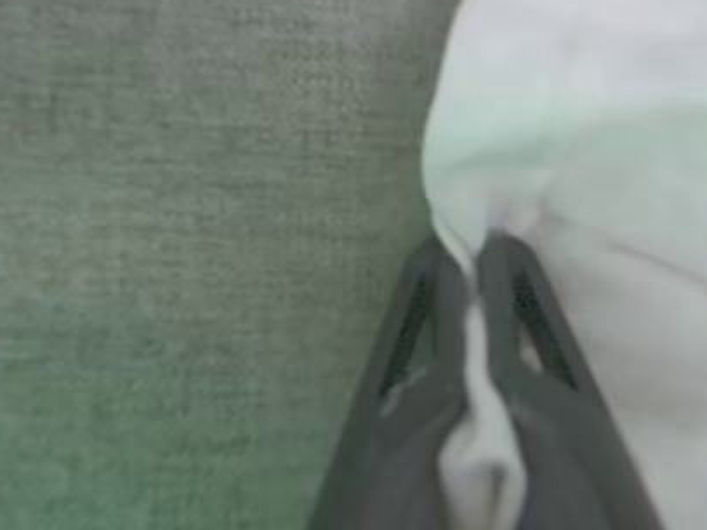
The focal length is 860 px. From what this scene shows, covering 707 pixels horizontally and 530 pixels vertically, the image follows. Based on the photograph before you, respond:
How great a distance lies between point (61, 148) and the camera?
96 millimetres

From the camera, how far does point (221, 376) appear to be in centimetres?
9.7

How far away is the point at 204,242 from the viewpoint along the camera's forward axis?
0.316 ft

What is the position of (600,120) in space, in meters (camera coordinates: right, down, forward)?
(0.029, -0.017, 0.096)

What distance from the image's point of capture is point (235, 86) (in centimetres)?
9.6

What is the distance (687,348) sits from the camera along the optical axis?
98mm

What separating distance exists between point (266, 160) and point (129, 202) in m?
0.015

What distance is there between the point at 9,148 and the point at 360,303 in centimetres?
4.1

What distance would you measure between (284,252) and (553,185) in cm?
3.1

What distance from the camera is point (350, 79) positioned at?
0.314 ft

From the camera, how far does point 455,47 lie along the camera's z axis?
0.095 meters

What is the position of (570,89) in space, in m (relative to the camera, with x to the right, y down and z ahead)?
(0.025, -0.020, 0.096)

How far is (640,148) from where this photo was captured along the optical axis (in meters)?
0.097

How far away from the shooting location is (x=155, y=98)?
9.6 cm

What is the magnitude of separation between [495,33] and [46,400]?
0.063 metres

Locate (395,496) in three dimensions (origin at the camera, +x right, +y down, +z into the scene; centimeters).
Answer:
(0.4, 1.8, 7.0)
